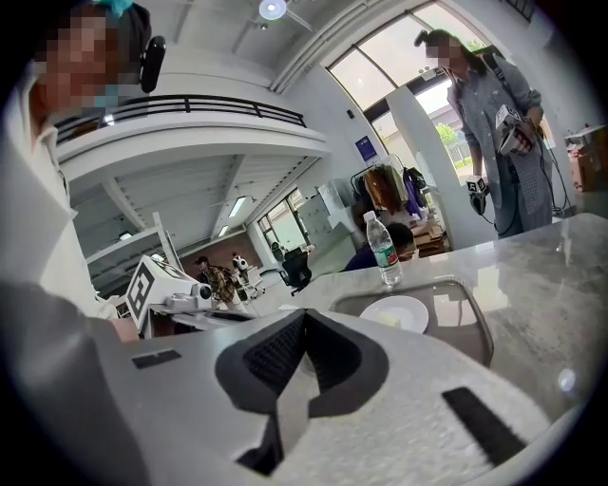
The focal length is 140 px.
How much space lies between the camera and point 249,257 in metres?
5.54

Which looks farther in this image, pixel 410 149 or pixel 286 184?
pixel 286 184

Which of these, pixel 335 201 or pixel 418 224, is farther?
pixel 335 201

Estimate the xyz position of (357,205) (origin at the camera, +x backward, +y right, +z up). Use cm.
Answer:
(-280.0, 105.7, 63.3)

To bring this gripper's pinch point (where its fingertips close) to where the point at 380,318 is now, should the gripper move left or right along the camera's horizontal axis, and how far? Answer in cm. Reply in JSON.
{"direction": "right", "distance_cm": 18.0}

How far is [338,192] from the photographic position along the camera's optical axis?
9.792ft

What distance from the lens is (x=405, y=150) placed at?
2375 mm

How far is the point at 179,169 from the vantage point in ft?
5.49

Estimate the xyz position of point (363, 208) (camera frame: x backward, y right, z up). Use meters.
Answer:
(-2.684, 1.131, 0.554)

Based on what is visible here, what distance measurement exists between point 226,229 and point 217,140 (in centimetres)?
407.4

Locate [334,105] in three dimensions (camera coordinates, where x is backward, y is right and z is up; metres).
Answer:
(-2.612, 0.672, 3.040)

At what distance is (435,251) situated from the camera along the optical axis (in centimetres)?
143.7

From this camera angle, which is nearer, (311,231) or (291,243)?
(311,231)

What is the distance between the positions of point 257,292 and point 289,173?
376.4 centimetres

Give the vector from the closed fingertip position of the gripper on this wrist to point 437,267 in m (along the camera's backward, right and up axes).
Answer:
(-0.229, 0.400, -0.039)

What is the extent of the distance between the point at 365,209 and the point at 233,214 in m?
3.54

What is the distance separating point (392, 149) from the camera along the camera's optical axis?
8.285 feet

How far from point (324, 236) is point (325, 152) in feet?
6.68

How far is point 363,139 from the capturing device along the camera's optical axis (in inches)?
100.50

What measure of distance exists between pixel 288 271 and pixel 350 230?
150.7cm

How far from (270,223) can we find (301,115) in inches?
145.64

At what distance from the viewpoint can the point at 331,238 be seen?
130.61 inches

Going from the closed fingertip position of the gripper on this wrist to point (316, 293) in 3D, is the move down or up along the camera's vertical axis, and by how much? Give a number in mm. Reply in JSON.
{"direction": "down", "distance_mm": 189}

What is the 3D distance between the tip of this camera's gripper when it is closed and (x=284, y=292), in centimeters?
368.4

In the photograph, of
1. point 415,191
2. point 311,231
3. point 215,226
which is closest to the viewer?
point 415,191

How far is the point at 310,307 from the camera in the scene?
496mm

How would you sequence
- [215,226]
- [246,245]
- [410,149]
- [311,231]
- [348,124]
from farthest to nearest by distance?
1. [246,245]
2. [215,226]
3. [311,231]
4. [348,124]
5. [410,149]
